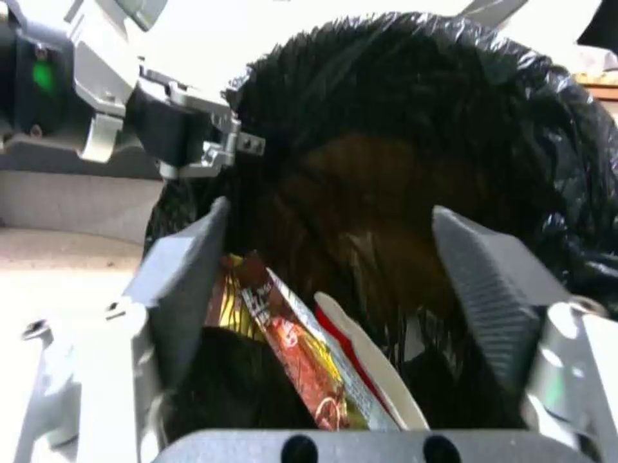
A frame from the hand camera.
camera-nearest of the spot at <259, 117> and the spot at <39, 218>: the spot at <259, 117>
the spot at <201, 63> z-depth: 726 millimetres
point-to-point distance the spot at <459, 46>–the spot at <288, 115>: 118 millimetres
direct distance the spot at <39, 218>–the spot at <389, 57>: 1188 millimetres
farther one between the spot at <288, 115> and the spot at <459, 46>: the spot at <288, 115>
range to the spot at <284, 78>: 220 millimetres
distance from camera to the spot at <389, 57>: 204 millimetres
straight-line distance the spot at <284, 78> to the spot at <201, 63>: 595 millimetres
